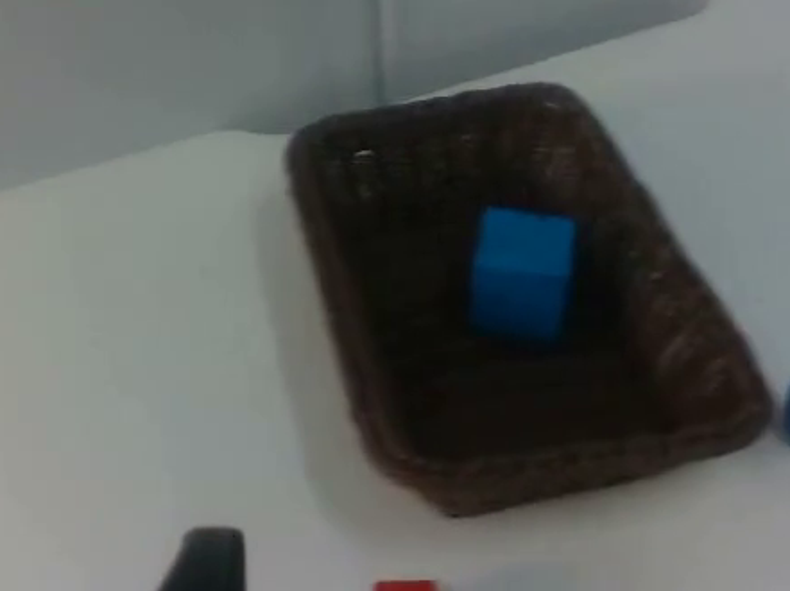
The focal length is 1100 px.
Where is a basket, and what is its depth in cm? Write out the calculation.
Position in the image: (488, 423)
Edges: (335, 338), (677, 246)
Size in pixels = √((677 − 335)² + (338 − 246)²) = 354 px
Actual size ≈ 19.2 cm
Distance from the camera = focal length × actual size / size in pixels = 1100 × 19.2 / 354 = 59.7 cm
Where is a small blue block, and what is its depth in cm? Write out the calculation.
Position in the image: (523, 260)
Edges: (513, 336), (530, 213)
Size in pixels = √((530 − 513)² + (336 − 213)²) = 124 px
Actual size ≈ 6.9 cm
Distance from the camera = focal length × actual size / size in pixels = 1100 × 6.9 / 124 = 61.2 cm
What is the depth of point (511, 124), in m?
0.698
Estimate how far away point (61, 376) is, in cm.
65.8
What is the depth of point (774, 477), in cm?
55.5
